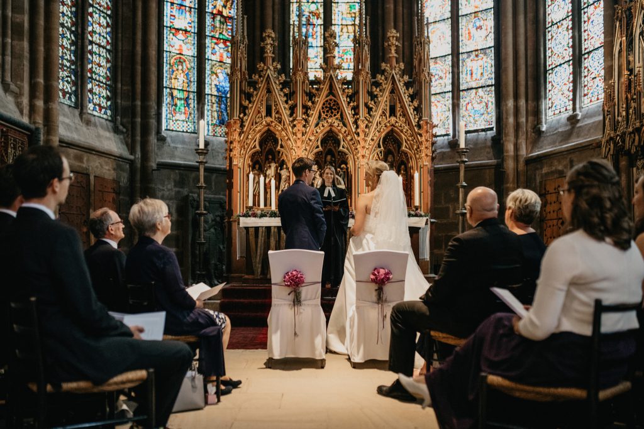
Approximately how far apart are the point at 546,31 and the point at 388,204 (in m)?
8.75

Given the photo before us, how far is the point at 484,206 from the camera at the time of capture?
3.58 meters

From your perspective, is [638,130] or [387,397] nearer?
[387,397]

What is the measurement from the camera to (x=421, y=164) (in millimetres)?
9383

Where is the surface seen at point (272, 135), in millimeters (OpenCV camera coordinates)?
(-771, -1228, 9562)

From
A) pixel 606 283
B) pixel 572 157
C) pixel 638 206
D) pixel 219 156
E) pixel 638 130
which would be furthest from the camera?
pixel 219 156

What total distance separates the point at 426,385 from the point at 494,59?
11.8 metres

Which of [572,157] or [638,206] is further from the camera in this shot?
[572,157]

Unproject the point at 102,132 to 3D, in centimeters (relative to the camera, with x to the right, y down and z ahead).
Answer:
(-435, -164, 1215)

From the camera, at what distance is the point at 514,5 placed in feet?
42.2

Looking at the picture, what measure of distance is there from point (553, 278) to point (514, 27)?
11.7 m

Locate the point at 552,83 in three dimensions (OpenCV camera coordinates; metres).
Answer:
(4.68, -2.67, 12.43)

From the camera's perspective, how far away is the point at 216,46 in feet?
46.4

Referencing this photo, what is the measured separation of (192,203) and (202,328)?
9.62 metres

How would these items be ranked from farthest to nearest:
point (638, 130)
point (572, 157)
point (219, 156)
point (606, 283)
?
point (219, 156), point (572, 157), point (638, 130), point (606, 283)

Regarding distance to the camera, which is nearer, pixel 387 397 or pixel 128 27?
pixel 387 397

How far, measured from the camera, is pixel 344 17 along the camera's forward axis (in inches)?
557

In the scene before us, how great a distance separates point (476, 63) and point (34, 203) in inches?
488

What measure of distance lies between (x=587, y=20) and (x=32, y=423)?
11.7m

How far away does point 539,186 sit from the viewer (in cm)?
1219

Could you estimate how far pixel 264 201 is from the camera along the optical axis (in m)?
9.69

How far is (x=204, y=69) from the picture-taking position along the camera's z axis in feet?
45.5

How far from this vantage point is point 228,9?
14250 millimetres
